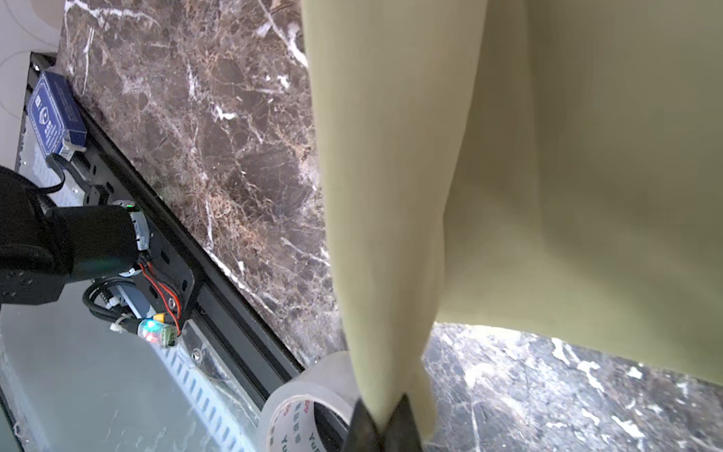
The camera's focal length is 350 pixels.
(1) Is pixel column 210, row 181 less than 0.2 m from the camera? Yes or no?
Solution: no
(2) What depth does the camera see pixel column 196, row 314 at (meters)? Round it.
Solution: about 0.33 m
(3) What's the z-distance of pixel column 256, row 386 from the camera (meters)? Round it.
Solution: about 0.30 m
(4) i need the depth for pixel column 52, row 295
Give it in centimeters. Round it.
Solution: about 30 cm
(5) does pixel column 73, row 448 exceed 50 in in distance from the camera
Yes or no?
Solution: no
